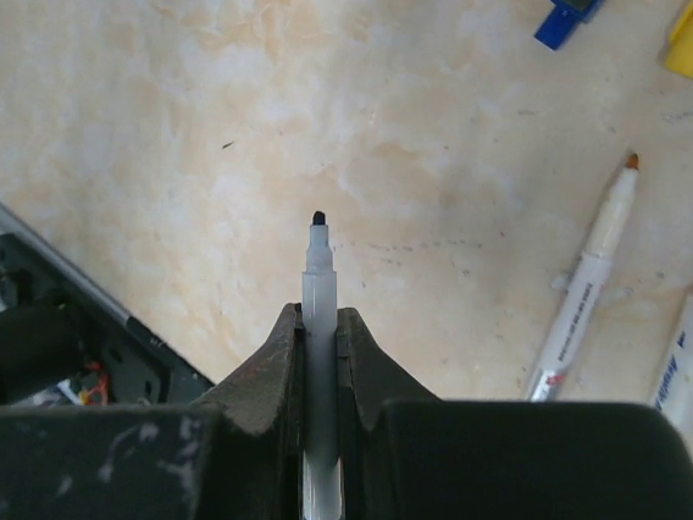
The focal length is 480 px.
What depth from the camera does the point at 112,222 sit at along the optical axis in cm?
30.7

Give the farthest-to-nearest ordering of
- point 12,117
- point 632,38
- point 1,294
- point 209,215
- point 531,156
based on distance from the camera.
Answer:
1. point 1,294
2. point 12,117
3. point 209,215
4. point 531,156
5. point 632,38

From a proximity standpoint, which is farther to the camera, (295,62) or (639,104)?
(295,62)

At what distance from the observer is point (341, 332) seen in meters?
0.12

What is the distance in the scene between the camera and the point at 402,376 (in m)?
0.09

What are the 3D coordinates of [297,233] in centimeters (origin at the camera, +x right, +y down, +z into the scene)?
(-2.4, -1.3, 22.9)

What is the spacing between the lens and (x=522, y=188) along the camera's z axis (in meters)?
0.17

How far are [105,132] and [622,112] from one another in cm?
27.2

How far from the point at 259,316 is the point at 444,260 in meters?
0.11

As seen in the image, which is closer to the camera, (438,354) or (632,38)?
(632,38)

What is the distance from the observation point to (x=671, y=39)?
0.14 meters

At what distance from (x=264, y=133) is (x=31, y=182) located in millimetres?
231

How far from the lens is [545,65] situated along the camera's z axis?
0.512 feet

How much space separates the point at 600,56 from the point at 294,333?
12.7cm

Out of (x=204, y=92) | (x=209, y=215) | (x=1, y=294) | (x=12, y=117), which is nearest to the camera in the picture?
(x=204, y=92)

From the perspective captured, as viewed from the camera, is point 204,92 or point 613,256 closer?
point 613,256

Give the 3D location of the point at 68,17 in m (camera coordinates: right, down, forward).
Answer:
(-0.164, -0.143, 0.274)

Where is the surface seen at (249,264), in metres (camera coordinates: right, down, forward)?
(-0.051, 0.002, 0.251)

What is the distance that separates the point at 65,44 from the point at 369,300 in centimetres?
24.4

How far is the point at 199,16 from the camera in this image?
0.22 metres

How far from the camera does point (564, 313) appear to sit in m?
0.17

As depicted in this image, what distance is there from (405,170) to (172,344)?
20.1cm

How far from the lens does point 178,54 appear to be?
238 millimetres
